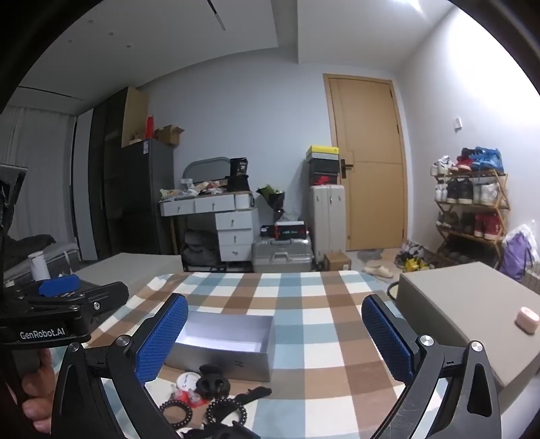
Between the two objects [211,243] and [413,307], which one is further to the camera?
[211,243]

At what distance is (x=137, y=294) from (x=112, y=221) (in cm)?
223.4

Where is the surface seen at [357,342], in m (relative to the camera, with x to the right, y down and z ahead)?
(0.149, 0.196, 0.321)

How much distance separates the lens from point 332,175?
1793 millimetres

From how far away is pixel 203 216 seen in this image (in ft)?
7.48

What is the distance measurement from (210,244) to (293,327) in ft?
6.11

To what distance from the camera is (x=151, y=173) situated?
1816mm

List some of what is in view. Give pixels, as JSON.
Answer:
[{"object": "small pink case", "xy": [527, 320]}]

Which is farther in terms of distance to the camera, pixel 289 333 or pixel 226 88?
pixel 226 88

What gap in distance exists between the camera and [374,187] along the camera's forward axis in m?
2.15

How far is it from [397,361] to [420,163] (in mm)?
2500

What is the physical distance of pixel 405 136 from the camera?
195.2cm

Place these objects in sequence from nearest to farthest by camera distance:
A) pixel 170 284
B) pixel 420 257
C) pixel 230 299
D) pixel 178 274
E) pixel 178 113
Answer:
1. pixel 230 299
2. pixel 170 284
3. pixel 178 274
4. pixel 420 257
5. pixel 178 113

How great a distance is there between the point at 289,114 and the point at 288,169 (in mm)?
653

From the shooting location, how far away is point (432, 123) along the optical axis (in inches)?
55.31

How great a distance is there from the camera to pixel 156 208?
1.91 m

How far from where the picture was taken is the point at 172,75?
6.553 feet

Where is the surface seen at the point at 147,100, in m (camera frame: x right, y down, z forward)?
(-1.826, -1.911, 2.065)
